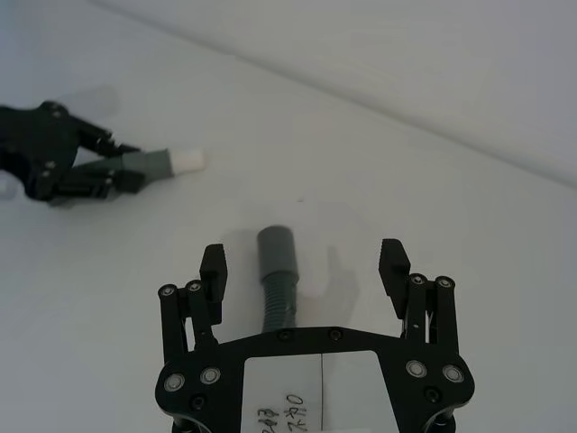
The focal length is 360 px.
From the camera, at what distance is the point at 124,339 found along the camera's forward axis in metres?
0.222

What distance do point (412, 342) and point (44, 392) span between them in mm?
211

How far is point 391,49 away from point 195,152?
0.201m

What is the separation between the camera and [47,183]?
0.233 meters

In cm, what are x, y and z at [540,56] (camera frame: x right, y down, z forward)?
(19.6, -12.6, 27.5)

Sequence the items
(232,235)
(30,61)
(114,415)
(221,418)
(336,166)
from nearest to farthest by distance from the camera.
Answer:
(221,418)
(114,415)
(232,235)
(336,166)
(30,61)

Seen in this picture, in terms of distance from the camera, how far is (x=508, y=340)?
0.236m

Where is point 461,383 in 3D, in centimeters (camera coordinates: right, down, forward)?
(5.0, 4.9, 10.3)

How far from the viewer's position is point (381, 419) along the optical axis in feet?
0.305

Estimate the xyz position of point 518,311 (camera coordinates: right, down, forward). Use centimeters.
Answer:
(16.1, 6.7, 24.8)

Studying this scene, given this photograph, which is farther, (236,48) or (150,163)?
(236,48)

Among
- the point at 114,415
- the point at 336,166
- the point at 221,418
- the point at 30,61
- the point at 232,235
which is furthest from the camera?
the point at 30,61

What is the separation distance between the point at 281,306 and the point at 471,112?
26.1cm

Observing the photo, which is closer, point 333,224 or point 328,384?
point 328,384

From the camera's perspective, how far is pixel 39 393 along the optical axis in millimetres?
202

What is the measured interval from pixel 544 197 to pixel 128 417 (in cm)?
35.9

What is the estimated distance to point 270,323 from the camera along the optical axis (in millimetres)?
210

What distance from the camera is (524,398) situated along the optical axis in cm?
21.7

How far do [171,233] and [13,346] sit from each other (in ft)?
0.384

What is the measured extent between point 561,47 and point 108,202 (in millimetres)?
367

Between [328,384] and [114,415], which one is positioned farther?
[114,415]

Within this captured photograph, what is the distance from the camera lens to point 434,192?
304 mm

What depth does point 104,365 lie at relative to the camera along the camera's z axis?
0.697ft
